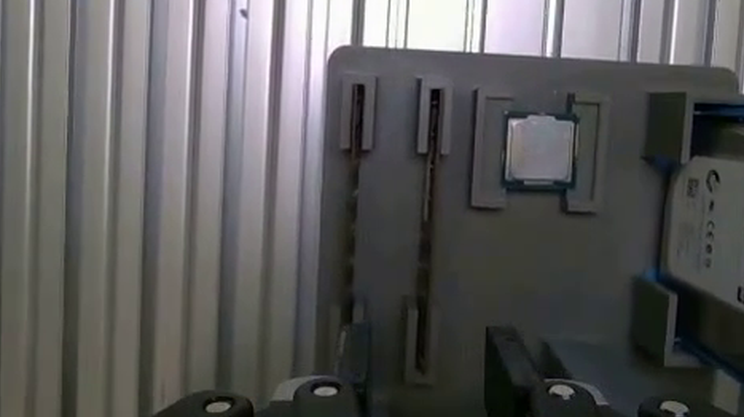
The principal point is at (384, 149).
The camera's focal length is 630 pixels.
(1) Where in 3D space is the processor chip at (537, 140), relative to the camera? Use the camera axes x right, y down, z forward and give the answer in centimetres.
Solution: [7.2, -0.4, 30.0]
